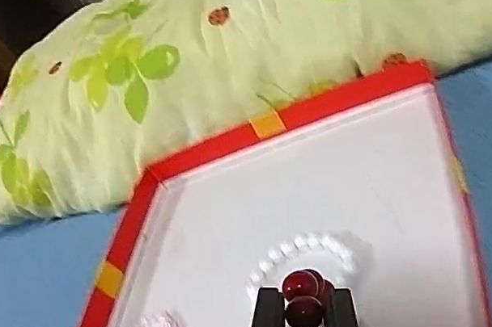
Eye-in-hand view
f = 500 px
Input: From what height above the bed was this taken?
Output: The camera is at 21.9 centimeters.
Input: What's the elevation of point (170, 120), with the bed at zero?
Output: Its height is 5.1 centimeters.
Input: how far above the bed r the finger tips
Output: The drop is 11.7 centimeters.
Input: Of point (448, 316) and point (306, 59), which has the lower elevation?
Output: It's point (448, 316).
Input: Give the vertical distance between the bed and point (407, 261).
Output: It's 0.0 centimeters up.
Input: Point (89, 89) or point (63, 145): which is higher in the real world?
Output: It's point (89, 89).
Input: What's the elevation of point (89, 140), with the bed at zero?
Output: Its height is 6.2 centimeters.
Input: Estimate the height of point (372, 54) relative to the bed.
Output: It's 4.6 centimeters up.
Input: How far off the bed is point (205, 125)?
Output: It's 3.4 centimeters up.
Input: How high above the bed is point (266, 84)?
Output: It's 5.0 centimeters up.
